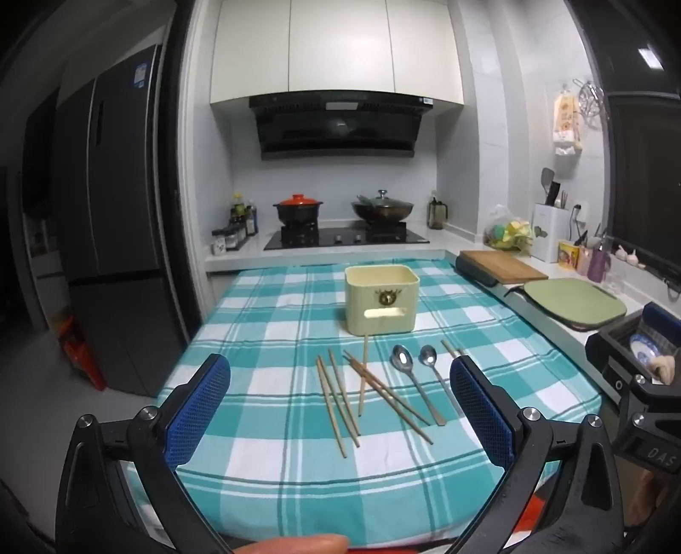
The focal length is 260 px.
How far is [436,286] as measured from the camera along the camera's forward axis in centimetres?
83.8

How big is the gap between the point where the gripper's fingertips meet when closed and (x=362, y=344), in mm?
444

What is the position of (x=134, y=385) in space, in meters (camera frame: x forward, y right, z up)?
(1.142, -1.231, -0.621)

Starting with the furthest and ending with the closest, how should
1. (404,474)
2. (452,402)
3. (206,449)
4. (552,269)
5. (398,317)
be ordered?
(552,269), (398,317), (452,402), (206,449), (404,474)

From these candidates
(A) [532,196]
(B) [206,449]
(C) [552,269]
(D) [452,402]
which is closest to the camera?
(B) [206,449]

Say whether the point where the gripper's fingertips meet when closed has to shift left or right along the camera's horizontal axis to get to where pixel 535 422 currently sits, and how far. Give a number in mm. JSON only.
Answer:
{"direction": "right", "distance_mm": 63}

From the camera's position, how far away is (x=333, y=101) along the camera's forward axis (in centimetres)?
101.4

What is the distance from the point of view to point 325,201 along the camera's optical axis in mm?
1521

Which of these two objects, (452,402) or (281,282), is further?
(281,282)

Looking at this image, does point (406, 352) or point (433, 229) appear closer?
point (406, 352)

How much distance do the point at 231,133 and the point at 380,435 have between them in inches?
63.12

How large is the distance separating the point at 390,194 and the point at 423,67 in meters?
0.81

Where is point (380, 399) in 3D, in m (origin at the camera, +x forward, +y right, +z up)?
(0.403, 0.070, -0.195)

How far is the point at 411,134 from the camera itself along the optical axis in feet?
4.13

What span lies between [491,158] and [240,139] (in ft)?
4.56

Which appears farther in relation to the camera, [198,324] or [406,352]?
[198,324]

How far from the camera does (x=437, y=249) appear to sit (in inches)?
42.00

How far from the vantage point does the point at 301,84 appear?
0.94m

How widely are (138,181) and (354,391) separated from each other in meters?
1.10

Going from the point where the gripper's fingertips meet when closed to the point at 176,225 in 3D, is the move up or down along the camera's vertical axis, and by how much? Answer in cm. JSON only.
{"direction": "up", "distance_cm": 25.3}

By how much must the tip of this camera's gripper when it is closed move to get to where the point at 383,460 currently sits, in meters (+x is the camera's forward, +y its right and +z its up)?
(0.160, 0.061, -0.203)

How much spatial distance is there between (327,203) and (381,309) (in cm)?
110.5

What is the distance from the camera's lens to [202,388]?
0.269ft

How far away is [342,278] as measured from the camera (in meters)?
0.91

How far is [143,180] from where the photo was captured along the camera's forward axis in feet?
2.59

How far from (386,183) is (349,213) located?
29.4 cm

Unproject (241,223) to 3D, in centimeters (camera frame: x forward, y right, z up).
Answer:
(126.4, -50.0, 30.1)
